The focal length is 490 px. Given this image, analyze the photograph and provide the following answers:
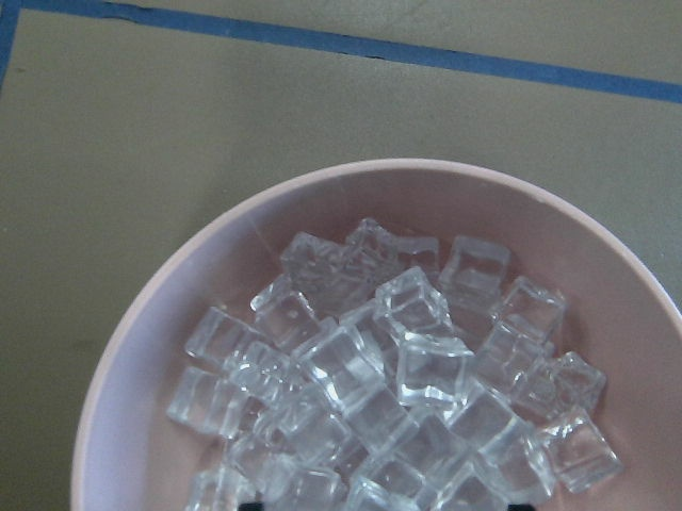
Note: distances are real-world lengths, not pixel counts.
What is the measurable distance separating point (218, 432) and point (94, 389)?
64 mm

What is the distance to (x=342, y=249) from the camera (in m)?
0.203

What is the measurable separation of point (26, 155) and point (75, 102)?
3.7cm

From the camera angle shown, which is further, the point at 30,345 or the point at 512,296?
the point at 30,345

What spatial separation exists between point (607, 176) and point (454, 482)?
0.574 ft

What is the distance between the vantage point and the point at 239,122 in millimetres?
254

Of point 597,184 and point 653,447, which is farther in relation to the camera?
point 597,184

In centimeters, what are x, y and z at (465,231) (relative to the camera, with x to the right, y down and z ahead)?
(5.0, -0.9, 19.9)

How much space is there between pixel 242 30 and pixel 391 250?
146mm

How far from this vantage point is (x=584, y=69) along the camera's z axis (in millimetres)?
260

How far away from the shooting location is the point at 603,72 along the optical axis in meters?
0.260

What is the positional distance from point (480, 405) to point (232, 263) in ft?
0.355

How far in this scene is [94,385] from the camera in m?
0.150

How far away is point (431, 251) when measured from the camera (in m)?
0.205

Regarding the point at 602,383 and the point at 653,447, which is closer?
the point at 653,447

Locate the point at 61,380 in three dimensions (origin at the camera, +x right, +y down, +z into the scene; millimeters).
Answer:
(-140, 63, 246)

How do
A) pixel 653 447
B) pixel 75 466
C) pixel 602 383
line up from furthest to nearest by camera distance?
pixel 602 383 > pixel 653 447 > pixel 75 466

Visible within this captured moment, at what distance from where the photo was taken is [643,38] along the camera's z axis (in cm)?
26.1

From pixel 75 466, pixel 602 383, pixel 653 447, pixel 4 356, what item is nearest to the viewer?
pixel 75 466

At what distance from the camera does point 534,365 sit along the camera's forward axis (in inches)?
7.70

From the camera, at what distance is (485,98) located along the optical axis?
258 millimetres

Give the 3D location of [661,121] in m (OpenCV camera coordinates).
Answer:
(0.168, -0.070, 0.259)

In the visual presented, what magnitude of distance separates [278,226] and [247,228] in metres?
0.017
